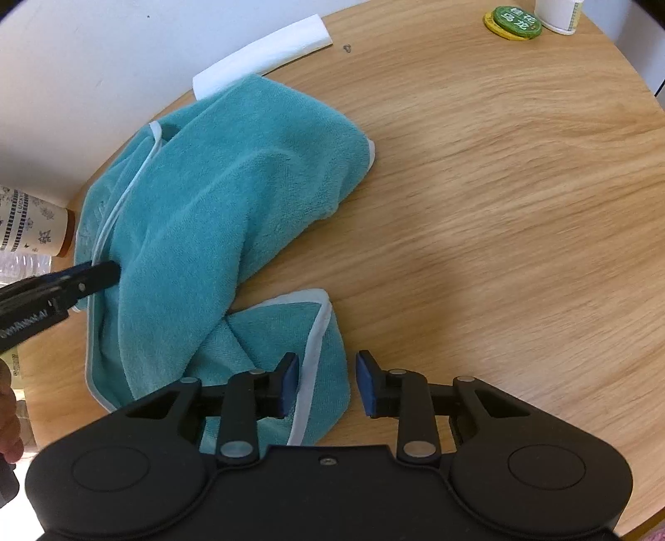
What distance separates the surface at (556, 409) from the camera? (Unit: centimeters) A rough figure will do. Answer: Close to 13 cm.
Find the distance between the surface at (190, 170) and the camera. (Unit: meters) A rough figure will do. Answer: Somewhere near 0.17 m.
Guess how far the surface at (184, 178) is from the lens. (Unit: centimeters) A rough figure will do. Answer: Depth: 17 cm.
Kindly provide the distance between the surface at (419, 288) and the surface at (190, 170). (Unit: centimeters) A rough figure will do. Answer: Straight line: 15 cm.
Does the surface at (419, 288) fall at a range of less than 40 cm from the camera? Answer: Yes.
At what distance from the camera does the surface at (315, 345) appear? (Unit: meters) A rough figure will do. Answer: Estimated at 0.15 m.
